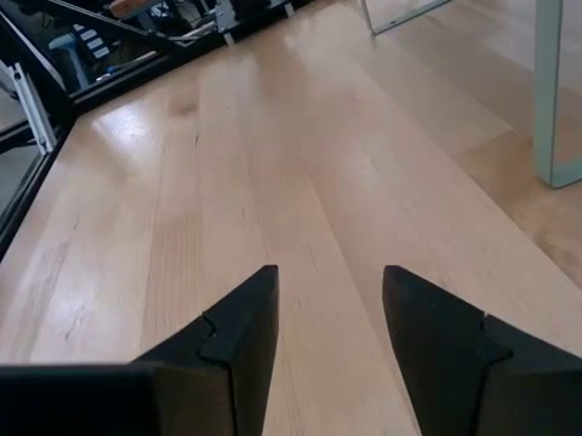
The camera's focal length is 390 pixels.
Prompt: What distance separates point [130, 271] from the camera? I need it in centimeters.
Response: Approx. 31.1 cm

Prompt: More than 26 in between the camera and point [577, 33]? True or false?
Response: False

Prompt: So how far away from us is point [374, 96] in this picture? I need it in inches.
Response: Approx. 14.1 in

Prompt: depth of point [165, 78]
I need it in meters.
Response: Approx. 0.641 m

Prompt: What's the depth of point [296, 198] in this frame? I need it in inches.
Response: Approx. 11.7 in

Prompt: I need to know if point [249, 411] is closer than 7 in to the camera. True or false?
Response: True

